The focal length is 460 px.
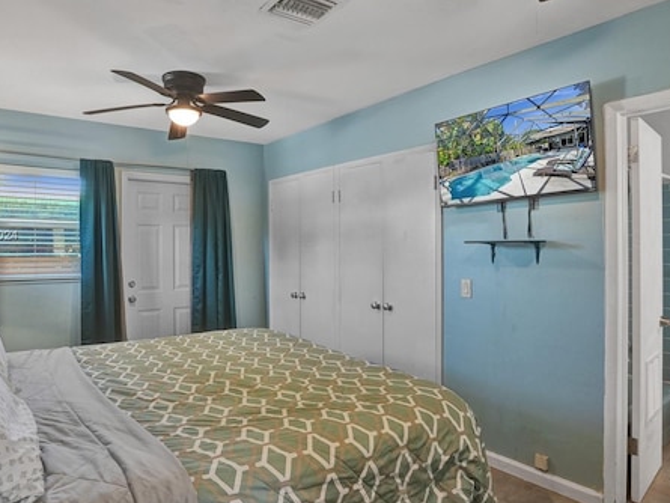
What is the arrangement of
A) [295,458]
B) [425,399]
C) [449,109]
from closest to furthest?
[295,458] < [425,399] < [449,109]

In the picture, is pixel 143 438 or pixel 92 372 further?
pixel 92 372

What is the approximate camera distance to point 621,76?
2.39 m

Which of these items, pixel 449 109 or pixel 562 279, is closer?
pixel 562 279

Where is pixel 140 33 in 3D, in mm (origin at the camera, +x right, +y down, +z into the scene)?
(-1023, -1143, 2338)

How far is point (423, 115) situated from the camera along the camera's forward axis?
3321mm

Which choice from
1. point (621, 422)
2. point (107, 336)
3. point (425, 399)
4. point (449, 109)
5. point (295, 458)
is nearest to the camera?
point (295, 458)

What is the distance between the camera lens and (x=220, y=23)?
228 cm

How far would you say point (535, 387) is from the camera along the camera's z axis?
277cm

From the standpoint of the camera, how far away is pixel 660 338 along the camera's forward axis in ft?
9.61

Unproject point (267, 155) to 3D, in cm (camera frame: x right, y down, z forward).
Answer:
(-75, -105, 500)

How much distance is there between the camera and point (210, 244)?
4.55 metres

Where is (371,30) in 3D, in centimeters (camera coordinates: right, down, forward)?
(19, -117, 243)

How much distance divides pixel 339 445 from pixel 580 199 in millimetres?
1867

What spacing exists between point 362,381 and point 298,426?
1.87ft

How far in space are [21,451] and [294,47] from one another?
7.50ft

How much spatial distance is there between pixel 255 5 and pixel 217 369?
1788 millimetres

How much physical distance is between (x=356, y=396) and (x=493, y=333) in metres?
1.35

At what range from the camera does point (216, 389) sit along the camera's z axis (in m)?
2.05

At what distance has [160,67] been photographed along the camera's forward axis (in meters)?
2.76

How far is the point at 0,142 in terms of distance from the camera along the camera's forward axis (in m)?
3.58

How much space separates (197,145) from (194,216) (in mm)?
728

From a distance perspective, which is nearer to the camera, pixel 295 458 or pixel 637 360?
pixel 295 458
